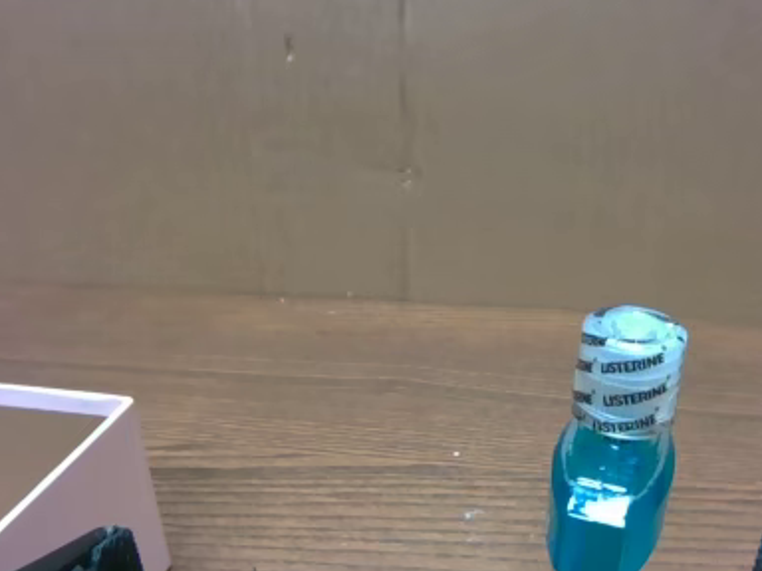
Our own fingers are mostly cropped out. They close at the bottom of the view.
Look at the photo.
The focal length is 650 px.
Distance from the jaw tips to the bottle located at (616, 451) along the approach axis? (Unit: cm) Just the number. 9.0
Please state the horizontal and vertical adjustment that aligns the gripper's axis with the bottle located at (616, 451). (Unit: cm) 5.4 to the right and 4.3 down
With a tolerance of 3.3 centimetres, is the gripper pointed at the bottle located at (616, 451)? no
